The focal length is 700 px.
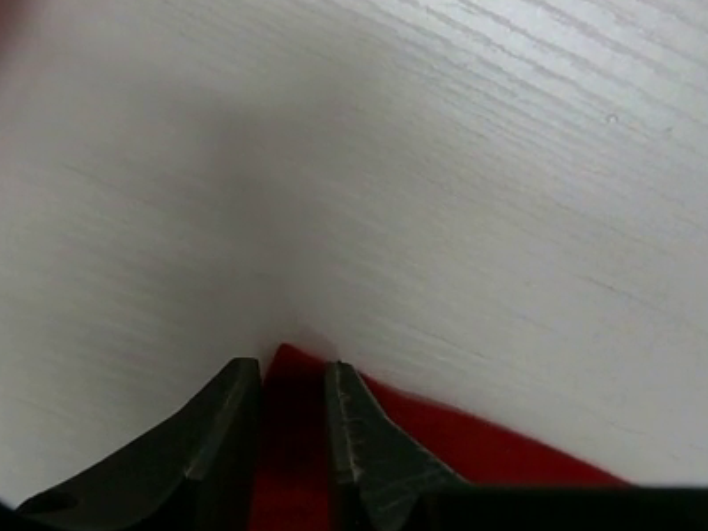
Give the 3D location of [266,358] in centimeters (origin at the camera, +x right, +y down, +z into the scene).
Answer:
(-2.0, 2.1, 15.4)

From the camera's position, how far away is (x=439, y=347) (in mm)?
153

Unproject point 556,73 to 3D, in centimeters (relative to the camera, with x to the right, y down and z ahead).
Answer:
(3.9, -3.7, 13.7)

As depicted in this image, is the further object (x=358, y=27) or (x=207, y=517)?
(x=358, y=27)

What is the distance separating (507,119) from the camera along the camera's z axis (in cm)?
14.0

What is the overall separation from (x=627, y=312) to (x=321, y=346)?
0.066 m

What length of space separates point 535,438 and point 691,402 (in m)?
0.035

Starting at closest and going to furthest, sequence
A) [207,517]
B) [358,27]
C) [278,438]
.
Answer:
[207,517] < [358,27] < [278,438]

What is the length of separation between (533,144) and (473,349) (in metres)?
0.045

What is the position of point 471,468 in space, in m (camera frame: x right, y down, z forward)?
(0.027, 0.047, 0.161)

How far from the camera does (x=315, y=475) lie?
0.523 ft

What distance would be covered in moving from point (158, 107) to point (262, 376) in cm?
6.2

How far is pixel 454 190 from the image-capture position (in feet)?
0.471

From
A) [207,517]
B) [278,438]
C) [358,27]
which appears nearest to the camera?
[207,517]

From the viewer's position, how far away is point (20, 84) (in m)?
0.136

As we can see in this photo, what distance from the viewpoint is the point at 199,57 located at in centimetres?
13.5

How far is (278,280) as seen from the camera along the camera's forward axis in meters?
0.148

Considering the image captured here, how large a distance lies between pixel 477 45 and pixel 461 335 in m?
0.060

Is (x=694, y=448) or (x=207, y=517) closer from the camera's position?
(x=207, y=517)

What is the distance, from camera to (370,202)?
0.144m

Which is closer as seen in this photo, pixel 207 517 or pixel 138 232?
pixel 207 517

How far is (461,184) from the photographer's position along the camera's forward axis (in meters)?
0.143

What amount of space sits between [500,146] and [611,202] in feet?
0.085
